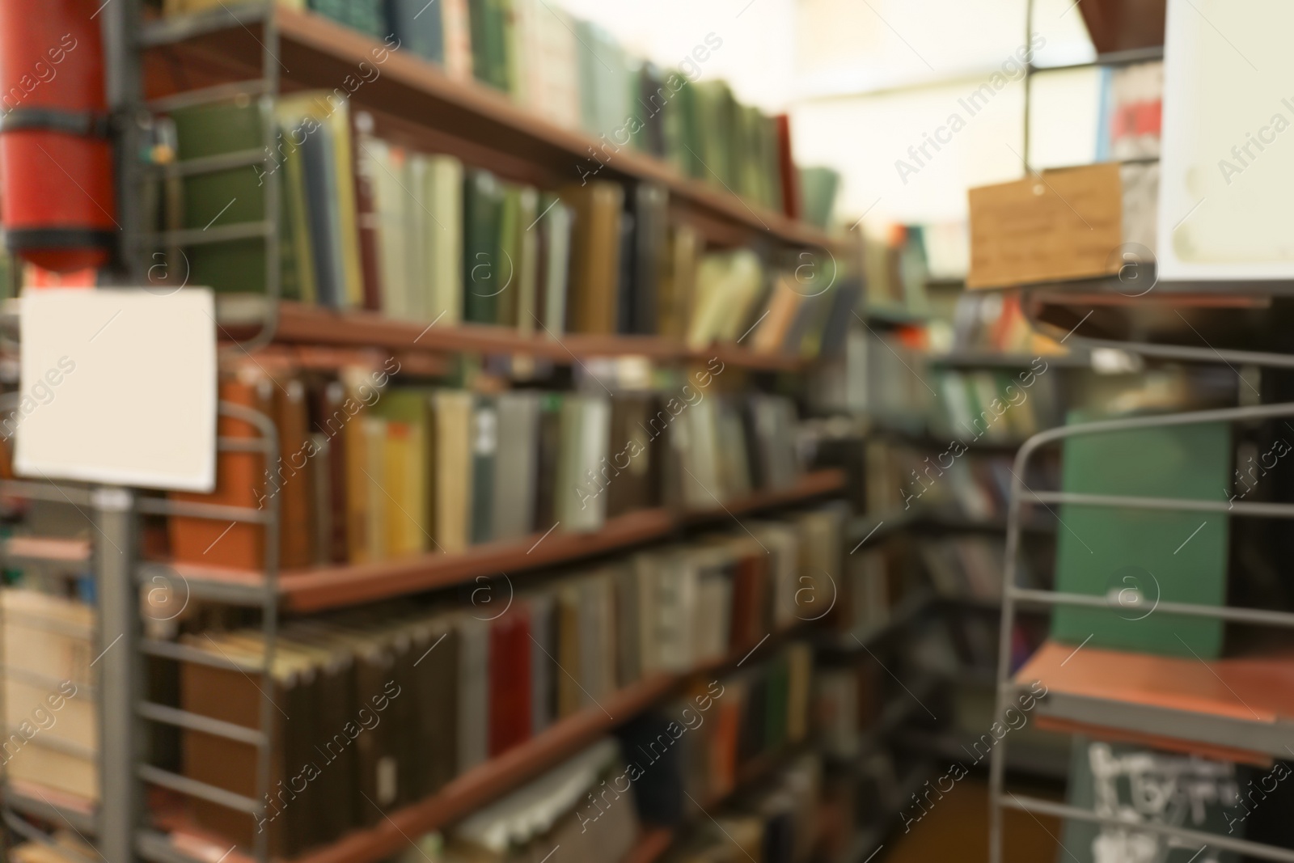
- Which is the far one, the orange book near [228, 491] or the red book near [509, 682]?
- the red book
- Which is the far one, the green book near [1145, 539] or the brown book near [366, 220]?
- the brown book
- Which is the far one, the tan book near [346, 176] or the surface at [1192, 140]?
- the tan book near [346, 176]
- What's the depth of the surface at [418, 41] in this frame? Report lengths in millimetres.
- around 1492 mm
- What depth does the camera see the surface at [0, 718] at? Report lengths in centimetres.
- around 148.7 cm
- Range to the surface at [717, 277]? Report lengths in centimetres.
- around 222.3 cm
